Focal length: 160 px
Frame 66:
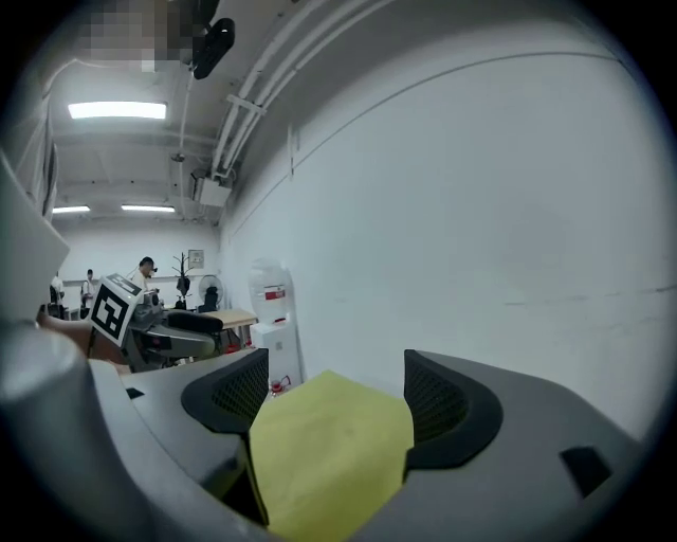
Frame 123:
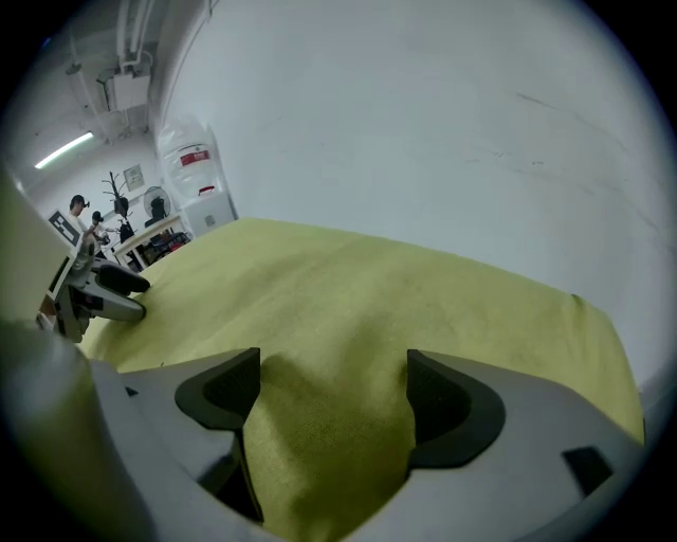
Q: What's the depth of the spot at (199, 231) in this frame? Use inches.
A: It's 29.2 in away.
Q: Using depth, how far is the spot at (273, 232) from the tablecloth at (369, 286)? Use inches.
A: About 9.5 in apart.
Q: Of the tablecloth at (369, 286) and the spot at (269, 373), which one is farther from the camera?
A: Probably the tablecloth at (369, 286).
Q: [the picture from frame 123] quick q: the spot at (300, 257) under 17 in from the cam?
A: yes
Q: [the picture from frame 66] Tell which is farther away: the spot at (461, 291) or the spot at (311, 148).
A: The spot at (311, 148), it's more distant.
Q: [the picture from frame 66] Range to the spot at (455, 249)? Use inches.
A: The spot at (455, 249) sits about 19.4 in away.
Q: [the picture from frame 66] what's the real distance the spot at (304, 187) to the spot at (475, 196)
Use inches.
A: Just about 41.4 in.
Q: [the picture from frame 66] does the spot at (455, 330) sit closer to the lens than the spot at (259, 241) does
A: yes
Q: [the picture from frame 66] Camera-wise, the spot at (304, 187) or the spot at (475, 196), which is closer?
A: The spot at (475, 196), by the look of it.
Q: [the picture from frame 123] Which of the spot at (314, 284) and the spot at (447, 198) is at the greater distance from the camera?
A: That would be the spot at (447, 198).
